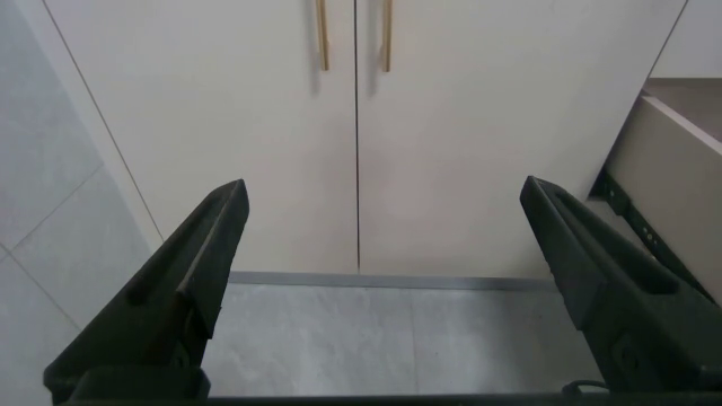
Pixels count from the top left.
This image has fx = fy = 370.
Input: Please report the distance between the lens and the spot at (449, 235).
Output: The camera is 74.4 centimeters from the spot at (449, 235).
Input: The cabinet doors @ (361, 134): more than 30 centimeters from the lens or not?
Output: Yes
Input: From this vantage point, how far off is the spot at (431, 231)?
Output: Roughly 73.9 centimeters.
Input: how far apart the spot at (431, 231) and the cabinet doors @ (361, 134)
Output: roughly 25.8 centimeters
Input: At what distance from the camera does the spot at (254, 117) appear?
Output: It's 58.2 centimeters away.
